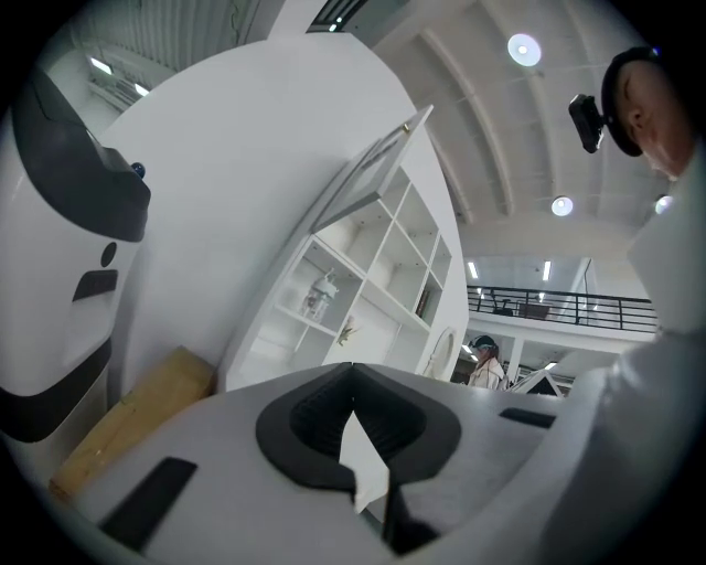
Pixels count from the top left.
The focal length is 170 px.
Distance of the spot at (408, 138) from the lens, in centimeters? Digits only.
35.7
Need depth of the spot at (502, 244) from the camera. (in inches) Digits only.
176.6
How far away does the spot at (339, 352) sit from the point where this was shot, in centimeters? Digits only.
91.0
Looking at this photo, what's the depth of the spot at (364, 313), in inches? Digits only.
40.2
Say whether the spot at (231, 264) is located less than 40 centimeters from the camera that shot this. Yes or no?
No
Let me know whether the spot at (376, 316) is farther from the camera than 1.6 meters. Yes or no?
No
